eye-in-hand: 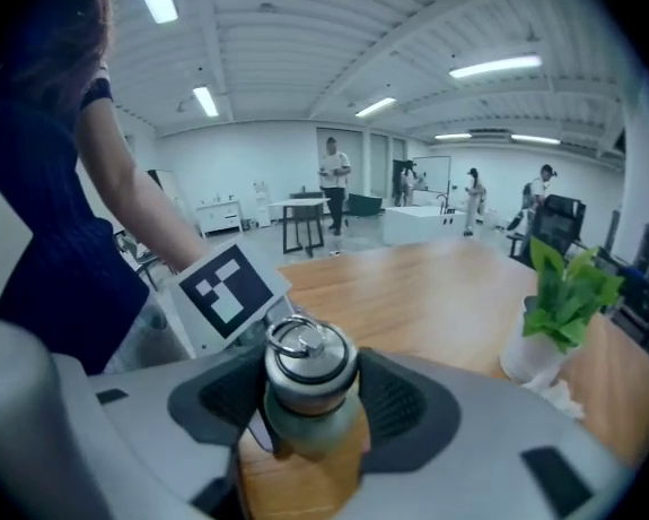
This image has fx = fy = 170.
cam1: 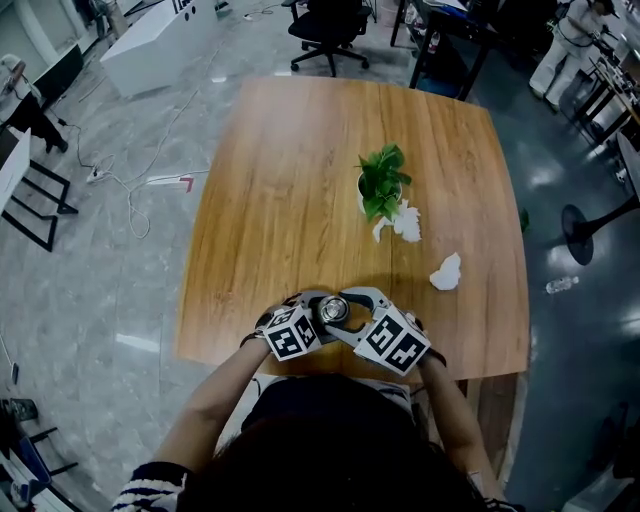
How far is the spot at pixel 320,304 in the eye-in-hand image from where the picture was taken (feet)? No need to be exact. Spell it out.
One foot
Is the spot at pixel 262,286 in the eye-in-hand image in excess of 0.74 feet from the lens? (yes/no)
No
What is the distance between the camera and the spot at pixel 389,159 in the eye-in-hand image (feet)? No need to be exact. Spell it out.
Fifteen feet
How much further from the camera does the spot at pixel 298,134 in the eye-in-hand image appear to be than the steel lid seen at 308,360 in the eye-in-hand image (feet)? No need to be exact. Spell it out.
Eleven feet
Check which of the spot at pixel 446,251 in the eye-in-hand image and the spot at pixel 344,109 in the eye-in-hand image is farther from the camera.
The spot at pixel 344,109 in the eye-in-hand image
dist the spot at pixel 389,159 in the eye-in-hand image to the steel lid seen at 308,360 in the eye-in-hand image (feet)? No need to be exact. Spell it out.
Nineteen feet
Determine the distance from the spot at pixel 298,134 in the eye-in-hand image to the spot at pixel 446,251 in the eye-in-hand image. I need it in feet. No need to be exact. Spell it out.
Fifteen feet
